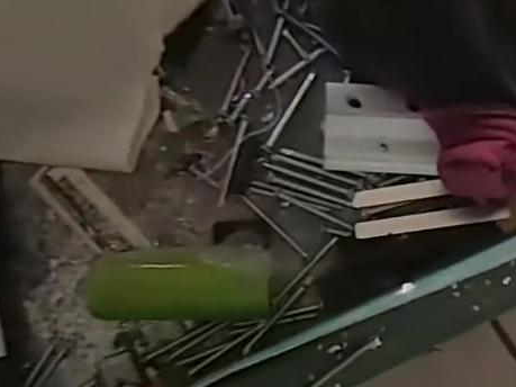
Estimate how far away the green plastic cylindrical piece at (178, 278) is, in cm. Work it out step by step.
Edge pixels: (84, 284), (269, 284)
Actual span: about 9.3 cm
Apparent span = 269 - 84 = 185 px
Focal length: about 630 px
Distance = focal length * actual span / apparent span = 630 * 9.3 / 185 = 31.7 cm
